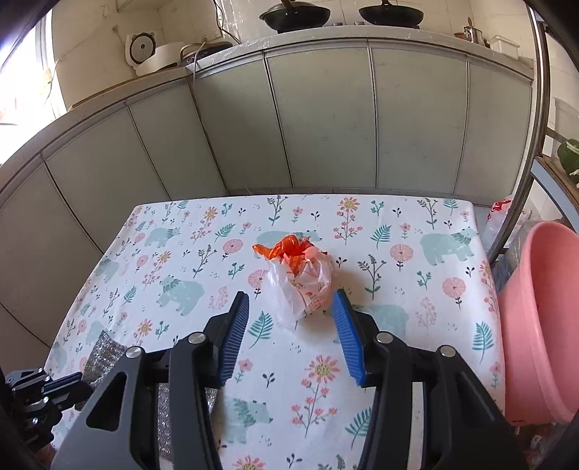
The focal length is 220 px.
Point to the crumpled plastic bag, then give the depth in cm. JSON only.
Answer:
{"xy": [302, 280], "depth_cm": 15.3}

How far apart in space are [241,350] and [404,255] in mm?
164

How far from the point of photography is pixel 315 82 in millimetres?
693

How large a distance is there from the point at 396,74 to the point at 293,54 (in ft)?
1.27

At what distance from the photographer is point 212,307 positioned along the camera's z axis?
188 millimetres

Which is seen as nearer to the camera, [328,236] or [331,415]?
[331,415]

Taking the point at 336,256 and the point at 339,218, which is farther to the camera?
the point at 339,218

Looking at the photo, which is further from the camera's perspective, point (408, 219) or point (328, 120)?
point (328, 120)

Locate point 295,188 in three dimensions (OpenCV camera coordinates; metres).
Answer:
(0.023, -0.247, 1.083)

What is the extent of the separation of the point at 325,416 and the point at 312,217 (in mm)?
191

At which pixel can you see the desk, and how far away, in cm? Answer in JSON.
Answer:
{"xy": [416, 325], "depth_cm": 14.1}

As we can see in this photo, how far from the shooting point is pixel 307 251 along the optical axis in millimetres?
165

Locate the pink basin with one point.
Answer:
[536,315]

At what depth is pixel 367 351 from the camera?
71 mm

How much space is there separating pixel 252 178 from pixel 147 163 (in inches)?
21.54

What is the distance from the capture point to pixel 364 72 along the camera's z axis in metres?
0.61

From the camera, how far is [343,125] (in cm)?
79.6

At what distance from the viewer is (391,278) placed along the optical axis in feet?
0.58

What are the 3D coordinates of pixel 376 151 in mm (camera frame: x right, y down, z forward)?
(361, -365, 836)

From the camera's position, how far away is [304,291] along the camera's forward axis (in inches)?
5.93
